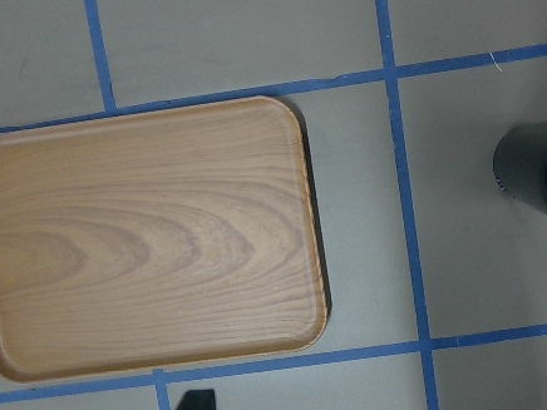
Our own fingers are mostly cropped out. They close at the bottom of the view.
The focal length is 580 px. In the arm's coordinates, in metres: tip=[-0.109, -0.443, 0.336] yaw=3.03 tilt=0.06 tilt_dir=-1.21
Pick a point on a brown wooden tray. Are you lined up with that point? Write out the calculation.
Brown wooden tray: pixel (138, 241)
Going straight down, the gripper lands at: (372, 234)
Offset right in the image ≈ -0.207 m
Offset up in the image ≈ -0.002 m
Image right, in the arm's axes = (cos(yaw), sin(yaw)) = (cos(3.03), sin(3.03)) = (-0.994, 0.111)
Image up, in the arm's axes = (-sin(yaw), cos(yaw)) = (-0.111, -0.994)
Move = offset right × image right + offset up × image up = -0.207 × (-0.994, 0.111) + (-0.002) × (-0.111, -0.994) = (0.206, -0.021) m
Goal = tip + move = (-0.109, -0.443) + (0.206, -0.021) = (0.097, -0.464) m
Length of the move = √(0.206² + (-0.021)²) = 0.207 m
Lined up (within 0.02 m)? 0.207 ≥ 0.02, so no
